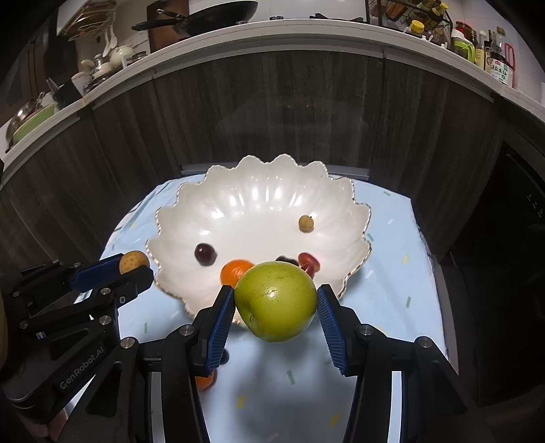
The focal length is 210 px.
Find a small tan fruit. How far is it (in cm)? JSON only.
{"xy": [135, 259], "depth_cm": 13.1}
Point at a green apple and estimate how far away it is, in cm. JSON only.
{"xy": [275, 294], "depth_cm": 10.2}
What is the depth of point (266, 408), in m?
0.157
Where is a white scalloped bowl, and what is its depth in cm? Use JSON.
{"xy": [247, 210], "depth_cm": 35.0}
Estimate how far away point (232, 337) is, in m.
0.215
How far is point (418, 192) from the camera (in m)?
0.527
